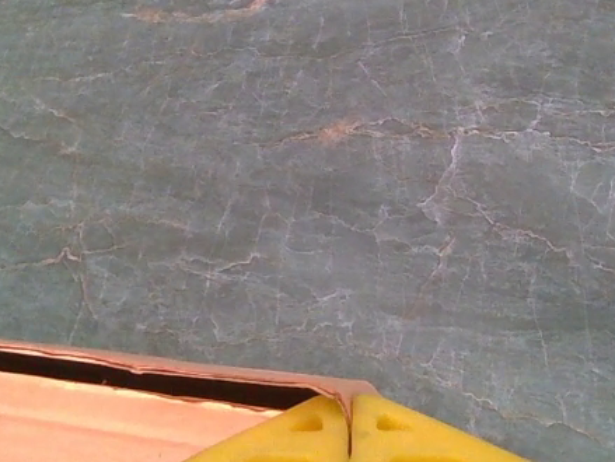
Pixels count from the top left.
Question: Less than 8.9 inches between the lens and the paper box at pixel [55, 445]?
Answer: yes

Question: Find the depth of the spot at [285, 196].
Answer: Roughly 10.5 inches from the viewpoint.

Question: Is the gap between the camera and the spot at [544, 60] smaller than 25 inches?
Answer: yes

Question: Out of the spot at [521, 100] and the spot at [80, 419], which is closer in?
Answer: The spot at [80, 419].

Question: Which has the lower depth value, the spot at [594, 216] or the spot at [58, 95]?
Answer: The spot at [594, 216] is the nearer one.

